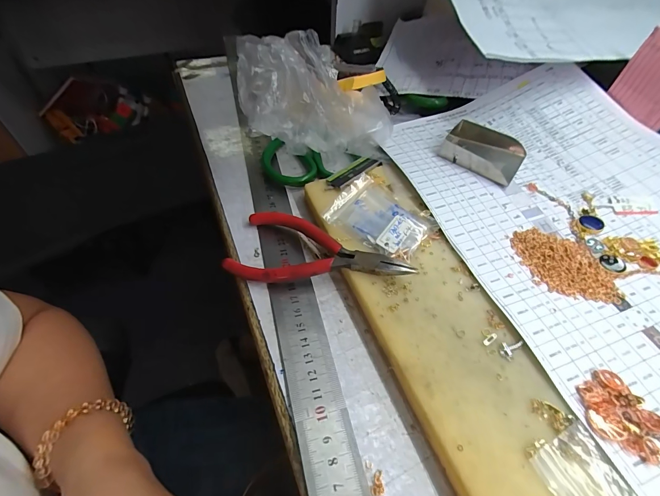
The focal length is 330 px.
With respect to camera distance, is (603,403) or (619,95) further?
(619,95)

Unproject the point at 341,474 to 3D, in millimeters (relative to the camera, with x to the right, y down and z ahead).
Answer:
(6, 109, 158)

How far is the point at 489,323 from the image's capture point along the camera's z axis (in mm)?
194

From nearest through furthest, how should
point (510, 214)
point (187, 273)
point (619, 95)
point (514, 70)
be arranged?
point (510, 214) → point (619, 95) → point (514, 70) → point (187, 273)

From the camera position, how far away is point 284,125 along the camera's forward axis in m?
0.240

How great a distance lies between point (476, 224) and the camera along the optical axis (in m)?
0.237

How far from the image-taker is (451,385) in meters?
0.171

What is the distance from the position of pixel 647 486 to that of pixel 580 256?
12.4cm

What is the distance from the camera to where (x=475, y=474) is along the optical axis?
0.147 meters

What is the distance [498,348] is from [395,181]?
0.476 ft

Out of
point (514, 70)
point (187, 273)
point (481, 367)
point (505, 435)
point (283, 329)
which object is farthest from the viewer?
point (187, 273)

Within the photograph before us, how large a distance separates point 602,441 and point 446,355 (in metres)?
0.077

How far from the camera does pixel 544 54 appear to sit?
28.2 centimetres

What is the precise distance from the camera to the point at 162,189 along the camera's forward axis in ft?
3.958

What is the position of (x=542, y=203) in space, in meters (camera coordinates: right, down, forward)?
(0.163, -0.034, 0.251)

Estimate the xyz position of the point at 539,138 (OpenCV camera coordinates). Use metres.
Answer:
(0.188, -0.098, 0.294)

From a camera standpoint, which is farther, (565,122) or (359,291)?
(565,122)

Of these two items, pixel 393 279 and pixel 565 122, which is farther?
pixel 565 122

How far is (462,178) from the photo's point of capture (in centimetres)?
26.2

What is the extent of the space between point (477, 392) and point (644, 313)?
12.3 cm

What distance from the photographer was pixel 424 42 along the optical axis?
0.390 metres

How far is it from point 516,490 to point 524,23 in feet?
1.197

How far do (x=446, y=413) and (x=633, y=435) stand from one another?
0.281 ft
